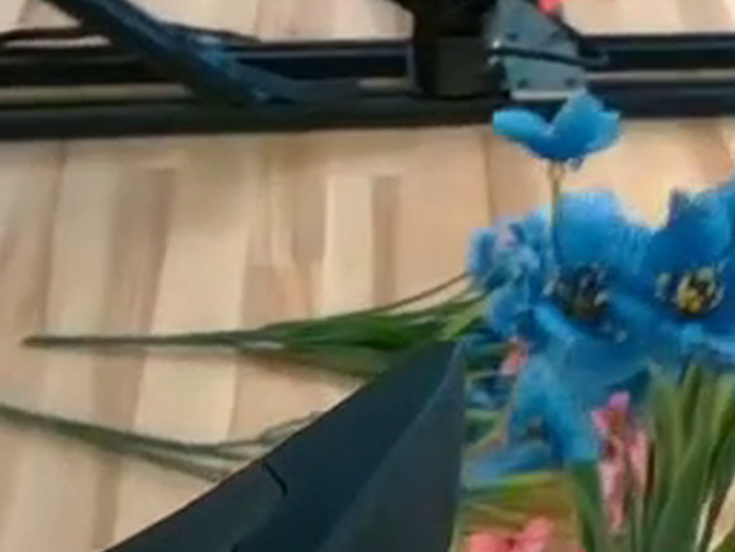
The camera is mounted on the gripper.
In camera coordinates, the surface at 340,432 has a depth of 8.3 cm.
The distance from the camera to the surface at 245,380 is 49.7 cm.
The surface at 363,56 and the surface at 245,380 sit about 25.0 cm from each other.
Of the two, the surface at 279,268 and the surface at 673,498, the one nearest the camera is the surface at 673,498.
Of the surface at 363,444 and the surface at 363,56, the more distant from the viewpoint is the surface at 363,56.
The distance between the lens and the surface at 658,30 is 66.0 cm.
